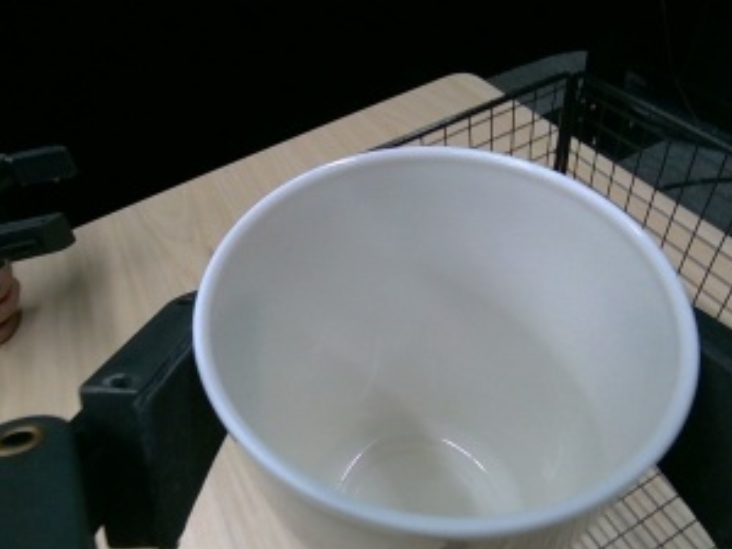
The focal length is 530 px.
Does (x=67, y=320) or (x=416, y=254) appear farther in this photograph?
(x=67, y=320)

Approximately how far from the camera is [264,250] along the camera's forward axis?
3.24 inches

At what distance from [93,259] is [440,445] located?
427 millimetres

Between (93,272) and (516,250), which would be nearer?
(516,250)

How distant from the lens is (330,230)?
0.089 metres

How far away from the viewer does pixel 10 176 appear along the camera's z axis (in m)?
0.399

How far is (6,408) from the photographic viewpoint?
37.6 centimetres

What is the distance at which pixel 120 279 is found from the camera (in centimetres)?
45.1

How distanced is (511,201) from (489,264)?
0.56 inches

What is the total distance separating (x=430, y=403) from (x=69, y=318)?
389 millimetres

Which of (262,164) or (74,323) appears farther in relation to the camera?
(262,164)

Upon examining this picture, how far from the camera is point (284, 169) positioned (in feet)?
1.717

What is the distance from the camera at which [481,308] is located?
0.104m

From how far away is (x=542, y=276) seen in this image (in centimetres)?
9.1

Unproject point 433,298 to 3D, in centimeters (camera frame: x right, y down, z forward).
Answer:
(1.3, 0.5, 10.6)

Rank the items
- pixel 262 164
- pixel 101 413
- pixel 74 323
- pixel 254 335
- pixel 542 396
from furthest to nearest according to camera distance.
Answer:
pixel 262 164
pixel 74 323
pixel 542 396
pixel 254 335
pixel 101 413

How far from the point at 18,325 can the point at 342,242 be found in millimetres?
440

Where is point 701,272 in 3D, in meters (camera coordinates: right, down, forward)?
(0.235, -0.002, 0.367)

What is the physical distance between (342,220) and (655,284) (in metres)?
0.048

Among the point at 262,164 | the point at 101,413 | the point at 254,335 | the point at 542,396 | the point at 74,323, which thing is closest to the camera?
the point at 101,413

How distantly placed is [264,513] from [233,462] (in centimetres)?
4.0

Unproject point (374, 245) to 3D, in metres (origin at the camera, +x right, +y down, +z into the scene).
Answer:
(0.002, -0.005, 0.094)

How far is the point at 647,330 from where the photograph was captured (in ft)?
0.242
